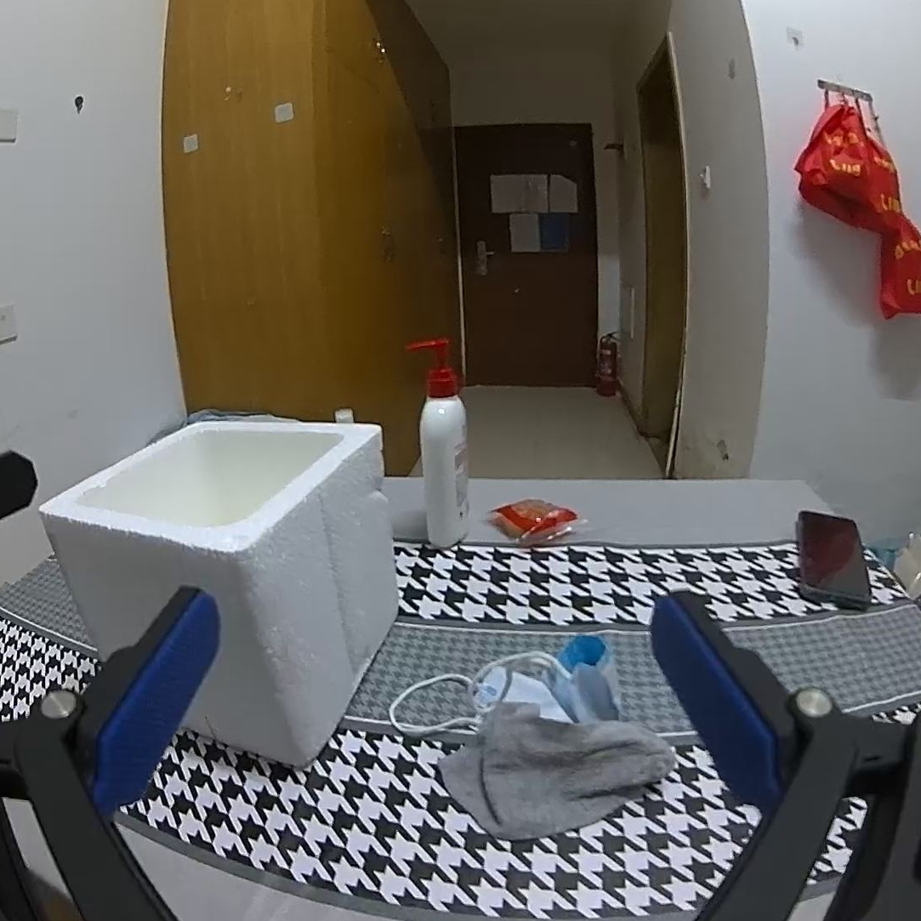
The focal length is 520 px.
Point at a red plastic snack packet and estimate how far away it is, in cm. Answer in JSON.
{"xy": [529, 521], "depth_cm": 50.9}
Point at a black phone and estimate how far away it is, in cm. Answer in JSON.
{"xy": [832, 567], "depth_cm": 38.0}
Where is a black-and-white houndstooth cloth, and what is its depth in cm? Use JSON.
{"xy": [364, 824], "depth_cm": 23.1}
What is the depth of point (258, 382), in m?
1.649
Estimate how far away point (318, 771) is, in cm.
26.6
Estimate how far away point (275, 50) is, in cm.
124.1
